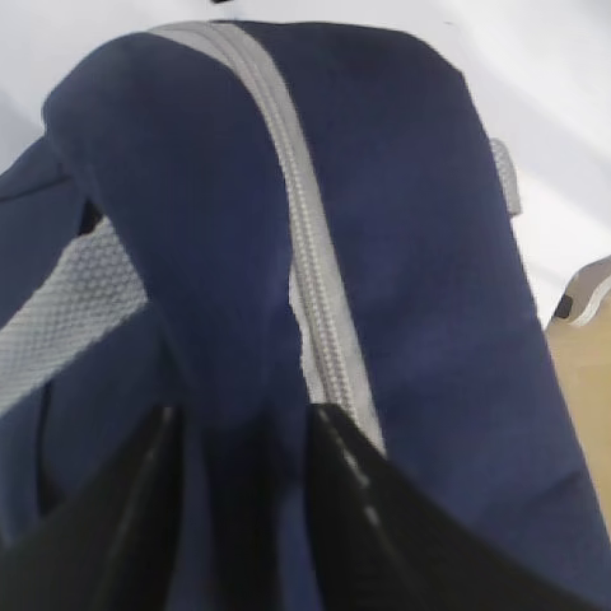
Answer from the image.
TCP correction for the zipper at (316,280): 1.4 cm right / 3.2 cm up
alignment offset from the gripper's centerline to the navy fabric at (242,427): 0.1 cm left / 1.2 cm up
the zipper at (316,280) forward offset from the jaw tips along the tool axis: 1.8 cm
